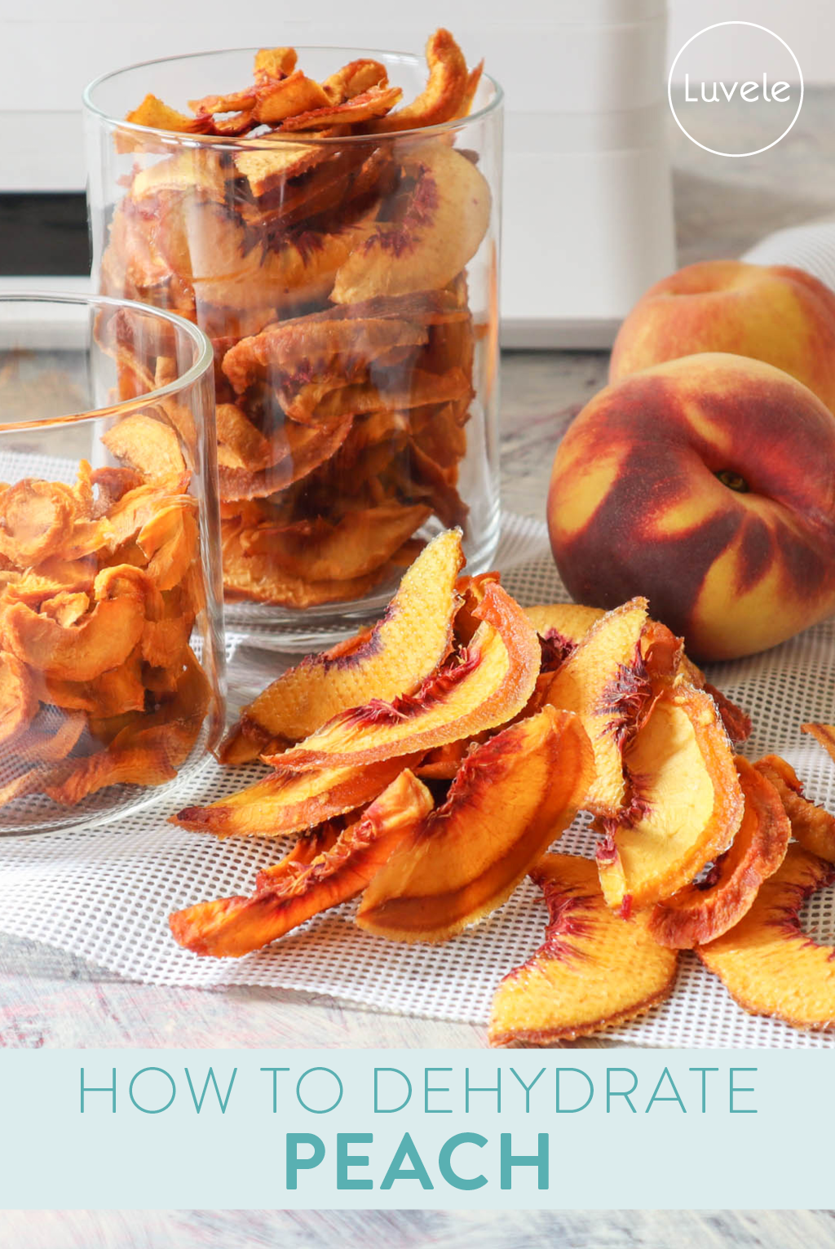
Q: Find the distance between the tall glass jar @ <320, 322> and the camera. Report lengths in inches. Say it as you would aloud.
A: twenty-one inches
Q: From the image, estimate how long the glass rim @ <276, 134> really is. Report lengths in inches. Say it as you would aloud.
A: four inches
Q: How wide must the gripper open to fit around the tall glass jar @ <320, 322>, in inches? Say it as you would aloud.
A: four inches
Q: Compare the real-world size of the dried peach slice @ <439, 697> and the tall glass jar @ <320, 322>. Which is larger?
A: the tall glass jar
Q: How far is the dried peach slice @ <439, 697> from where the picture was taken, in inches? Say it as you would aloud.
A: nineteen inches
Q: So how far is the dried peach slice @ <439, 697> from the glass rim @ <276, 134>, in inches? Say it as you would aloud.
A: six inches
